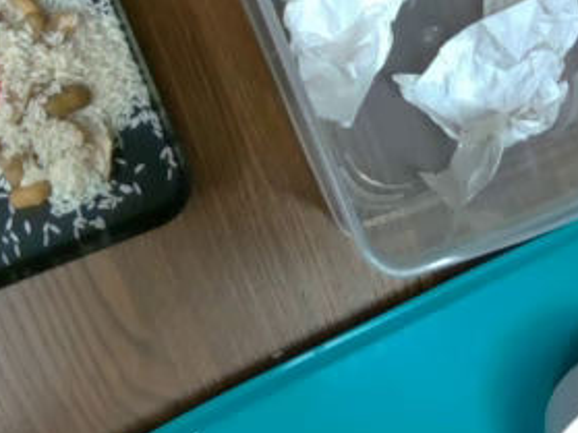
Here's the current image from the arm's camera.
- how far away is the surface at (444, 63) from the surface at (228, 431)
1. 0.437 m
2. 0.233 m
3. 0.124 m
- 2.
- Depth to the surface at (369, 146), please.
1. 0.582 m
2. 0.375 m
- 2.
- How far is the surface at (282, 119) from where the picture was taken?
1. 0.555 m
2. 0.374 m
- 2.
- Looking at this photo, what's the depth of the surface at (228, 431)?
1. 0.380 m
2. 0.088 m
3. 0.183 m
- 1.
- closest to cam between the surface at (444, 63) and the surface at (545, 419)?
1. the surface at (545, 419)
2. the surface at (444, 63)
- 2.
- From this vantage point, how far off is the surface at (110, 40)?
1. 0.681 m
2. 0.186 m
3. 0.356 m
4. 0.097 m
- 3.
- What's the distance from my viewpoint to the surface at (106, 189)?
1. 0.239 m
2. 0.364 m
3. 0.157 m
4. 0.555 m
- 2.
